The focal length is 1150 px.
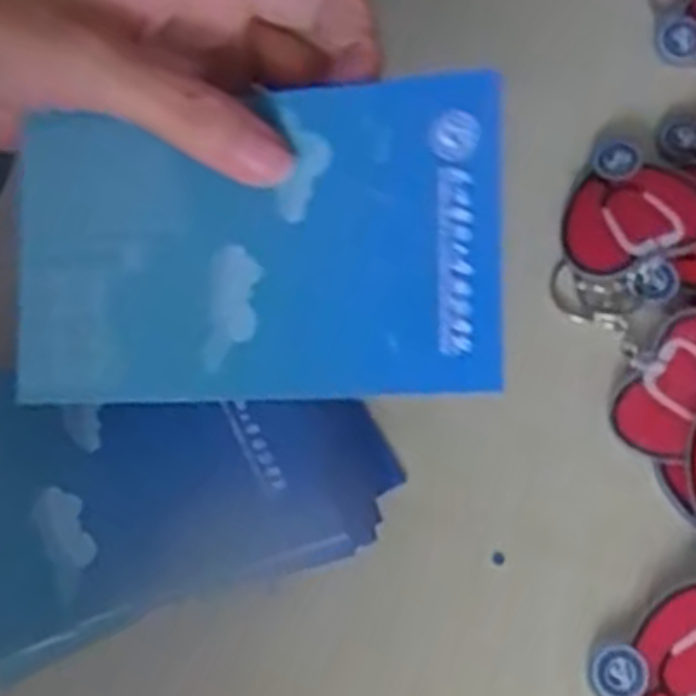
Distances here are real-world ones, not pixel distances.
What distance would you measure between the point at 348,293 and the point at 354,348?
0.046 ft

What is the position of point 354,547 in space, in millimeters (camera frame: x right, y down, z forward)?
(2, 59, 336)

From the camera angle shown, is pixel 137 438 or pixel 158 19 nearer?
pixel 158 19

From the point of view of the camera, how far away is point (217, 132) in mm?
290

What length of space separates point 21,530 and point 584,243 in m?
0.21

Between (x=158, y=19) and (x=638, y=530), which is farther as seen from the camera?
(x=638, y=530)

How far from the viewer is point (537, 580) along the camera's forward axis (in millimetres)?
353

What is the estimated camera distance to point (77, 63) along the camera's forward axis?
28.5 cm

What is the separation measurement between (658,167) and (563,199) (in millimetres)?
35

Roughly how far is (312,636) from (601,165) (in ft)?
0.64

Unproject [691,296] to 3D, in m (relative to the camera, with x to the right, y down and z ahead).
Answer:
(0.116, -0.017, 0.387)

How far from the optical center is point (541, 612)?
1.145 feet

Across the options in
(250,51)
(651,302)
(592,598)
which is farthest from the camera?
(651,302)

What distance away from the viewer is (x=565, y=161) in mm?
413

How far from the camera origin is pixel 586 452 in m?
0.37

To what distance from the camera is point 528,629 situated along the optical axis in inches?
13.64

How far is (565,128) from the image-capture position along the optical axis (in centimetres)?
41.6

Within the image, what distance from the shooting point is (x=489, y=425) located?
372mm

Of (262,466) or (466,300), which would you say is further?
(262,466)

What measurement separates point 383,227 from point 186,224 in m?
0.06

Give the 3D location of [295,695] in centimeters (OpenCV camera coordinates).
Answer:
(-1.5, 10.0, 32.8)

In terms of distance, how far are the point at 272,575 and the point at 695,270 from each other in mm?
176

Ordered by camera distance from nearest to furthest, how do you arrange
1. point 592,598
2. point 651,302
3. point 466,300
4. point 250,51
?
point 466,300, point 250,51, point 592,598, point 651,302
